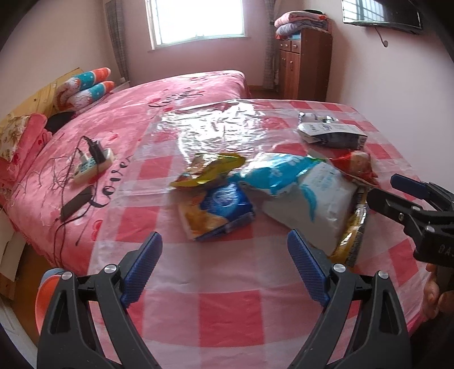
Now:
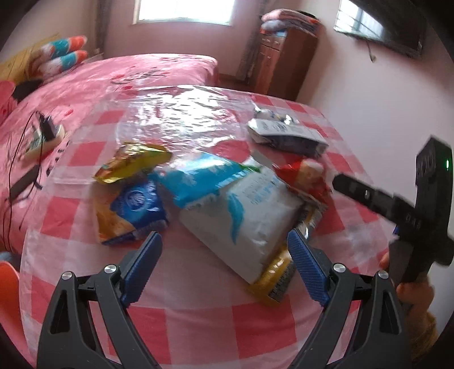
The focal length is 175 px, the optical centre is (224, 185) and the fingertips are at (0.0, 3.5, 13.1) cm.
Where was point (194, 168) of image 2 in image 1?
[277, 164]
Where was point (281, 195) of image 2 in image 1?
[340, 182]
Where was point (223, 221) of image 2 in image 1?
[301, 206]
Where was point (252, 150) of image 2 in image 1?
[307, 150]
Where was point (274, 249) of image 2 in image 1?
[343, 224]
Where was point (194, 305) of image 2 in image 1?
[286, 282]
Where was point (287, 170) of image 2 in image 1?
[341, 160]
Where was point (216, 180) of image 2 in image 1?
[296, 171]
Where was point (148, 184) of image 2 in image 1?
[230, 185]
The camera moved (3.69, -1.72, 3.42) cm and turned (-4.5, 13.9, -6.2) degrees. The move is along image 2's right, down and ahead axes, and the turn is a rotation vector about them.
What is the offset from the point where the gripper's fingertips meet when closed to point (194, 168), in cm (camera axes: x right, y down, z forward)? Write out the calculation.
In image 1: (277, 164)
Lens distortion: too large to triangulate
Estimated depth ≈ 13.6 cm
Right of the camera = (x − centre x) × depth ÷ focal length = (194 − 224) × 13.6 ÷ 175 = -2.3 cm
Down from the camera = (y − centre y) × depth ÷ focal length = (168 − 185) × 13.6 ÷ 175 = -1.3 cm
From the fingertips = (right, down, depth) − fingertips = (-2.3, -1.3, 13.6) − (0.0, 3.5, 13.1) = (-2.3, -4.8, 0.5) cm
Between the fingers? no
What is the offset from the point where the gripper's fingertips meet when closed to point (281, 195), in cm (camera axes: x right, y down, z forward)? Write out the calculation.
In image 1: (340, 182)
Lens distortion: too large to triangulate
Estimated depth ≈ 18.1 cm
Right of the camera ≈ 6.1 cm
Down from the camera ≈ 1.1 cm
From the fingertips = (right, down, depth) − fingertips = (6.1, 1.1, 18.1) − (0.0, 3.5, 13.1) = (6.1, -2.4, 5.0) cm
Between the fingers? no
